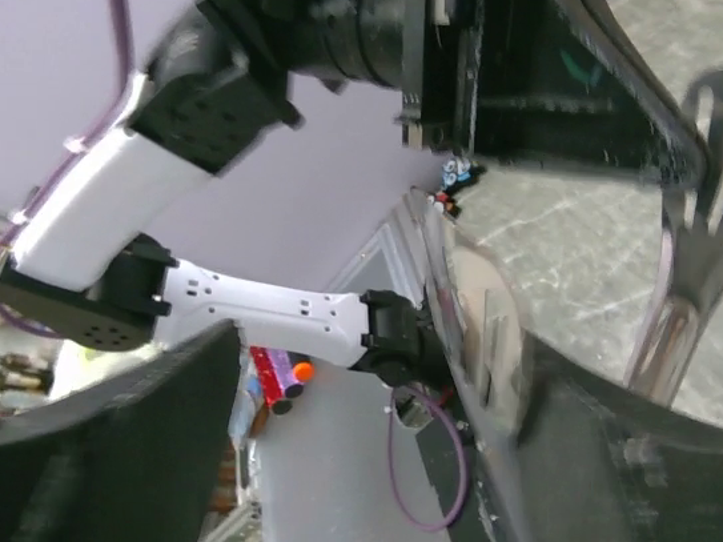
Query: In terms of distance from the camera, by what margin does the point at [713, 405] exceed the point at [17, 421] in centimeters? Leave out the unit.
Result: 30.8
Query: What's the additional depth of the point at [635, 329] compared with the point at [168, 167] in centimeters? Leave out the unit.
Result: 15.1
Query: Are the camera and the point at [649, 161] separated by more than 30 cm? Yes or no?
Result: No
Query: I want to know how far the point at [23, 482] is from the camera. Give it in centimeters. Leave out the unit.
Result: 6.3
